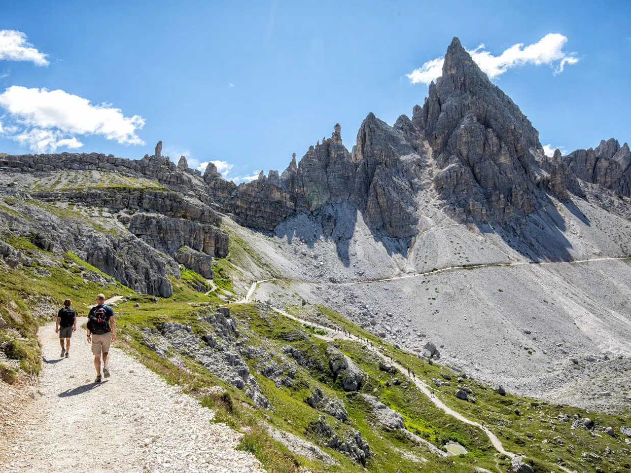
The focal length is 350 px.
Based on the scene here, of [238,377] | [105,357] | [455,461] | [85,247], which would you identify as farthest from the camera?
[85,247]

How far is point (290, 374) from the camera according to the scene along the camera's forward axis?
46.0 meters

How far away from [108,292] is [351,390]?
138 feet

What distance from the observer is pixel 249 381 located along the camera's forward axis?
33.1 m

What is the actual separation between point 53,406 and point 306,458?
40.8ft

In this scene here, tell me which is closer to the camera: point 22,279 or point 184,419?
point 184,419

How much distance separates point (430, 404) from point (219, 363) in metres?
43.6

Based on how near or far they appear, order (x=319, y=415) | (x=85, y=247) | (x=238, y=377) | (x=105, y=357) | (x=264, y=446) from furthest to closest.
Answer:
(x=85, y=247) → (x=319, y=415) → (x=238, y=377) → (x=105, y=357) → (x=264, y=446)

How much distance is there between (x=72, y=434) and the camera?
12.3 meters

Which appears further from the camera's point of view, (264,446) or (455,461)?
(455,461)

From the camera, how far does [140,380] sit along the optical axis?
59.9 ft

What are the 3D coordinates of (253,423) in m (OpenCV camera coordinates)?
(-3.14, 9.43, 17.75)

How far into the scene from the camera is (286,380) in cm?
4438

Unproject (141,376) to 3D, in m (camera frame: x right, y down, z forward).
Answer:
(-9.38, 7.55, 18.94)

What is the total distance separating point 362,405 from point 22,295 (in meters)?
45.1

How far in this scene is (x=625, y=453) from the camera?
5635 centimetres

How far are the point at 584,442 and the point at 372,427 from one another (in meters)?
37.5

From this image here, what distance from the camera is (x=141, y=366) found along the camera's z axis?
824 inches

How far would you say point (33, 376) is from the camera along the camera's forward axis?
1597 centimetres

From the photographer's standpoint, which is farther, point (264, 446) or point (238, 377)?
point (238, 377)

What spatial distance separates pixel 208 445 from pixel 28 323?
18067 millimetres

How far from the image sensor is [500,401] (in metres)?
70.9

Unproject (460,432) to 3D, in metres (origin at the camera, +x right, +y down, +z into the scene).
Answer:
(23.04, 31.21, 55.88)
